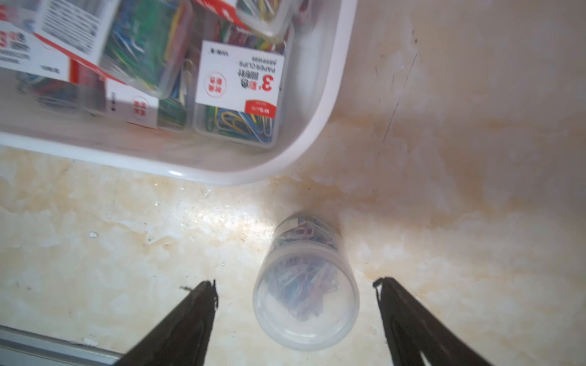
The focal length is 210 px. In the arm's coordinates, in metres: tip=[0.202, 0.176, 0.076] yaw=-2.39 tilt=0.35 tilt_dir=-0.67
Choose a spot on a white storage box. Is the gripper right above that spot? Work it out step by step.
White storage box: pixel (141, 154)
Where the gripper would land: (298, 271)
Gap right in the image ~ -0.076 m
Gap up in the image ~ 0.061 m
Image right, in the arm's axes = (cos(yaw), sin(yaw)) = (cos(-2.39), sin(-2.39)) = (-0.731, -0.683)
Image up, in the arm's axes = (-sin(yaw), cos(yaw)) = (0.683, -0.731)
Move = gap right * image right + gap up * image up = -0.076 * (-0.731, -0.683) + 0.061 * (0.683, -0.731) = (0.097, 0.007) m
Target = tip + move = (0.202, 0.176) + (0.097, 0.007) = (0.299, 0.183) m
Length of the move = sqrt(0.097**2 + 0.007**2) = 0.097 m
Lined up (within 0.02 m)? 0.097 >= 0.02, so no
